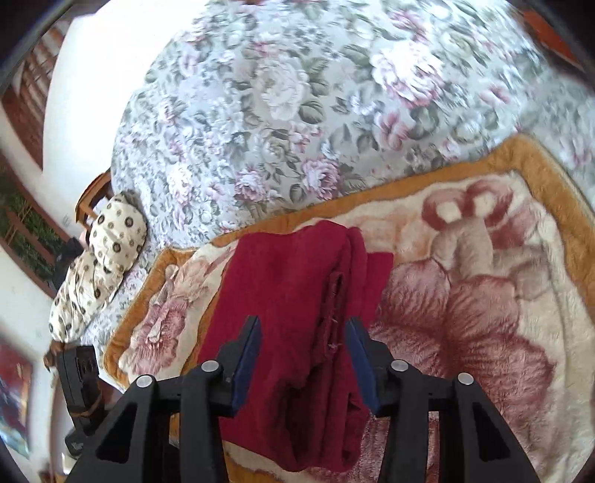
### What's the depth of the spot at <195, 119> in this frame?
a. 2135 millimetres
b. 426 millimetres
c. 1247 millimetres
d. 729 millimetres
b. 426 millimetres

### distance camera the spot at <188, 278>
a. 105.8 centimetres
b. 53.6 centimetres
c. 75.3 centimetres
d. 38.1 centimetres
b. 53.6 centimetres

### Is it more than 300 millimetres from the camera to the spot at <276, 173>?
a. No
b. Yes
b. Yes

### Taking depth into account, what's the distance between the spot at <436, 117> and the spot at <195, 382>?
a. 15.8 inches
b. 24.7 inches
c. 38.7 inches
a. 15.8 inches

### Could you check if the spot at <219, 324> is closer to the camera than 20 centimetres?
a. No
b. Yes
a. No

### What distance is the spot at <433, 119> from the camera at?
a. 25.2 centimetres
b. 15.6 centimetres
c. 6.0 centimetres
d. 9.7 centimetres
a. 25.2 centimetres

